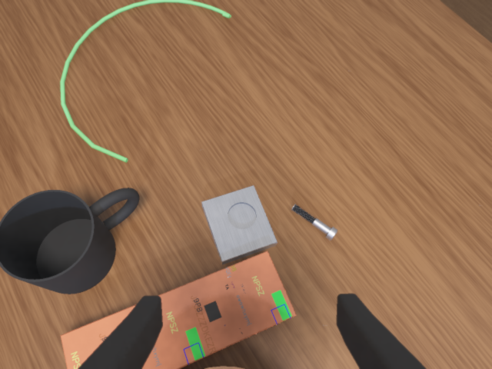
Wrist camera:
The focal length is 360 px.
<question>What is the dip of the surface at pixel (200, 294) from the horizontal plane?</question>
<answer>0 degrees.</answer>
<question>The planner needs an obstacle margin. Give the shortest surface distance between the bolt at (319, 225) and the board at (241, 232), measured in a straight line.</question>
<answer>2.6 cm.</answer>
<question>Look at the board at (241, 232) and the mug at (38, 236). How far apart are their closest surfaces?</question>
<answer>5.6 cm.</answer>
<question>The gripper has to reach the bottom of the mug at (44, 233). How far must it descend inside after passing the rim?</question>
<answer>6.1 cm.</answer>
